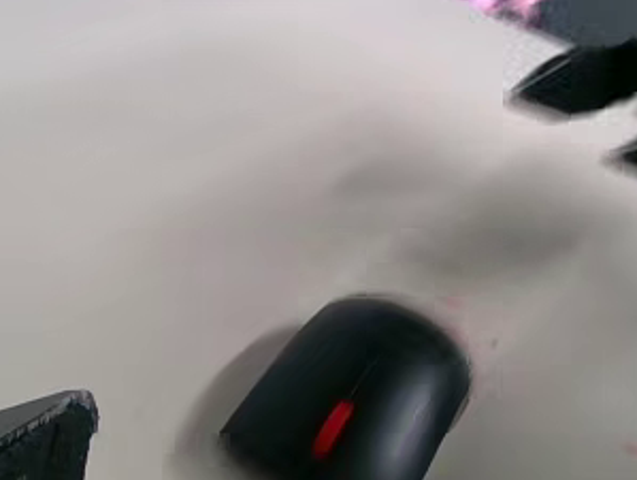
> Estimate the real-world distance between pixel x=290, y=348 and pixel x=444, y=301.
A) 47.8 centimeters B) 21.9 centimeters C) 10.0 centimeters
C)
> How far back from pixel x=180, y=478 is pixel x=450, y=248 along the optical axis?
A) 15.6 centimeters B) 32.6 centimeters
A)
> Find the real distance, not the image one, between pixel x=444, y=276 and pixel x=561, y=240.
A) 13.7 centimeters B) 6.1 centimeters C) 9.1 centimeters
C)
> Judging from the image, how far is pixel x=186, y=440 from pixel x=180, y=478 in cm?
1.5 centimeters.
> Can you see whether pixel x=290, y=348 or pixel x=561, y=240 is farther from the camera?
A) pixel x=290, y=348 B) pixel x=561, y=240
B)
